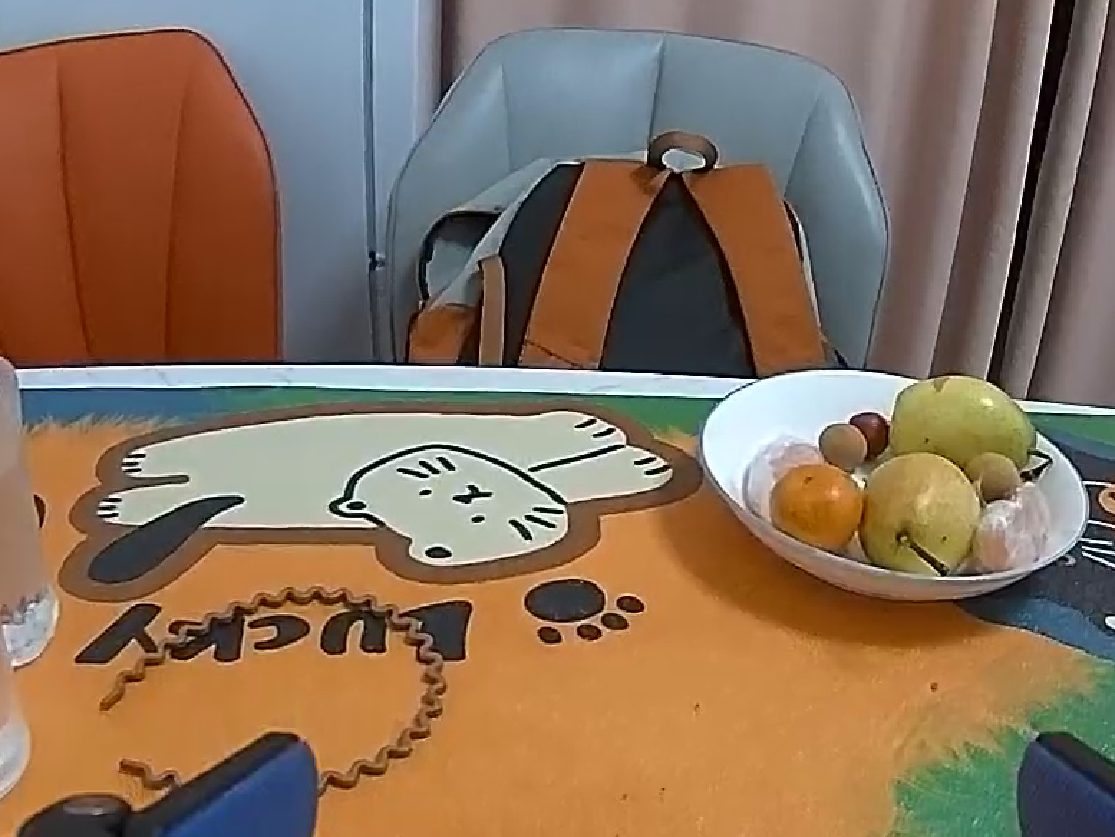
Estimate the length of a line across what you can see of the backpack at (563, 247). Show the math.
True span ≈ 34.0 cm
Opposite edges: (423, 242), (805, 258)
Apparent span = √((805 − 423)² + (258 − 242)²) = 382 px
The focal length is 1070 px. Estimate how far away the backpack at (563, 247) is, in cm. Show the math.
Depth = focal length × true span / apparent span = 1070 × 34.0 / 382 = 95.2 cm
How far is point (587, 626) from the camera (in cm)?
47.1
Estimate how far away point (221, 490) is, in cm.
53.4
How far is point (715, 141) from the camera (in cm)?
98.8
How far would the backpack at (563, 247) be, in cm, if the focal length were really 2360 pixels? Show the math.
Depth = focal length × true span / apparent span = 2360 × 34.0 / 382 = 210.1 cm
